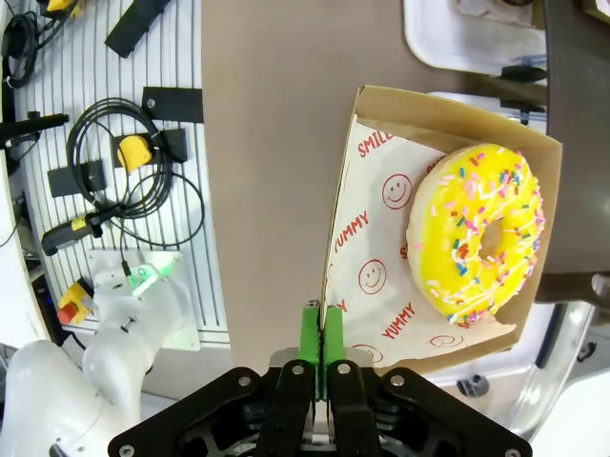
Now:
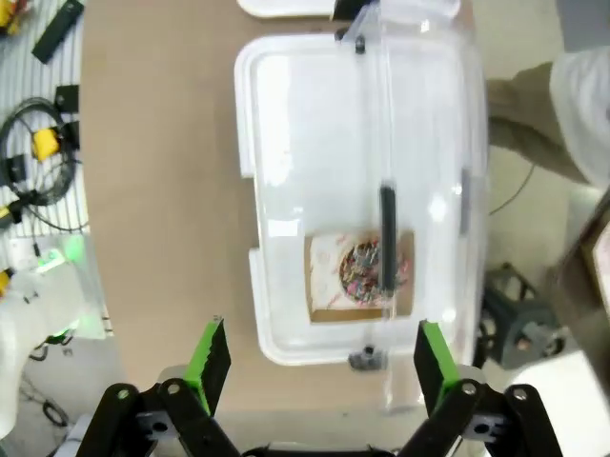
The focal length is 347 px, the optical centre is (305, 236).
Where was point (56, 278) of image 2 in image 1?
[154, 299]
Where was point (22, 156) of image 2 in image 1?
[100, 162]
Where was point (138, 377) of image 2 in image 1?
hidden
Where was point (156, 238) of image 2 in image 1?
[297, 280]
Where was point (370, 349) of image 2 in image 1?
[478, 377]
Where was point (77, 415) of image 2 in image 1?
hidden
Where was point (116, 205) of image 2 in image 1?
[253, 245]
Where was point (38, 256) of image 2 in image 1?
[128, 274]
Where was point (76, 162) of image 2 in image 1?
[174, 174]
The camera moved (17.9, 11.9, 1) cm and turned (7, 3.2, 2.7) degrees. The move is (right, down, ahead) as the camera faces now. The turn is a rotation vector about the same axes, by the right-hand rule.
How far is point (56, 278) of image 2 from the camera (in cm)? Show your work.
Same point in image 1: (154, 299)
Lens distortion: too large to triangulate
Estimated depth ≈ 54.6 cm
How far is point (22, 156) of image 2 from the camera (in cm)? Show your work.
Same point in image 1: (100, 162)
Lens distortion: too large to triangulate
Estimated depth ≈ 55.4 cm
